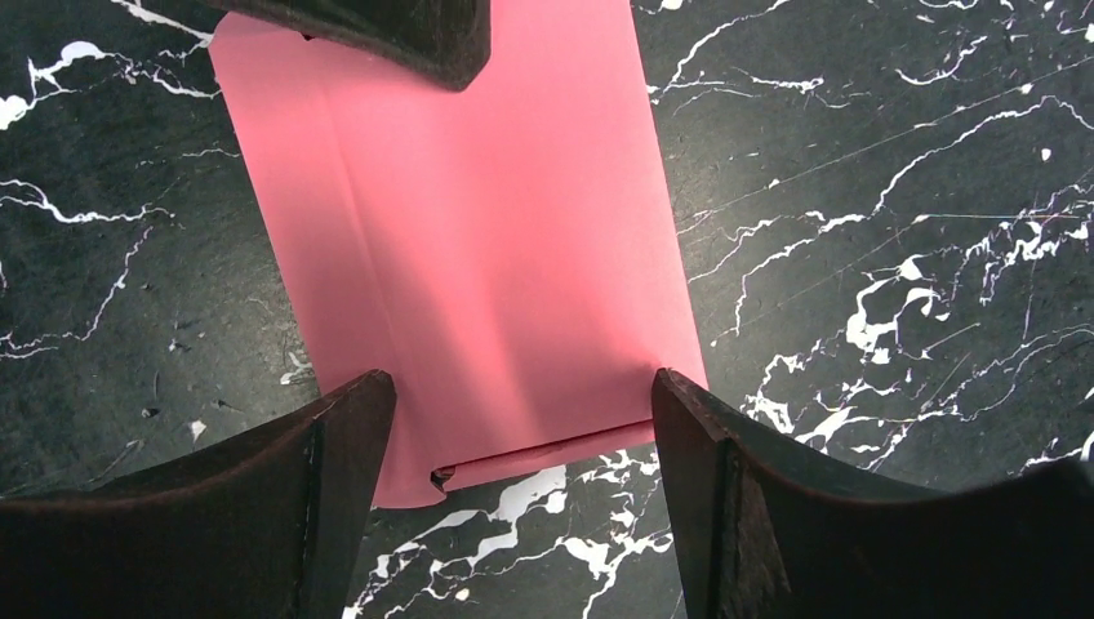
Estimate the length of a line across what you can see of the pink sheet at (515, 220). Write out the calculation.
Physical span ≈ 10.3 cm
Opposite edges: (281, 269), (666, 189)
Span in pixels = sqrt((666 - 281)^2 + (269 - 189)^2) = 393 px
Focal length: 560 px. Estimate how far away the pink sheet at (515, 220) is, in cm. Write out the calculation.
Depth = focal length * physical span / span in pixels = 560 * 10.3 / 393 = 14.7 cm
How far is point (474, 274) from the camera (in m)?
0.147
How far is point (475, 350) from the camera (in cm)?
15.0
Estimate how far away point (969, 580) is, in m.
0.044
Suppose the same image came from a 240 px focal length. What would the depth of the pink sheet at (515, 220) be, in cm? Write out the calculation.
Depth = focal length * physical span / span in pixels = 240 * 10.3 / 393 = 6.3 cm
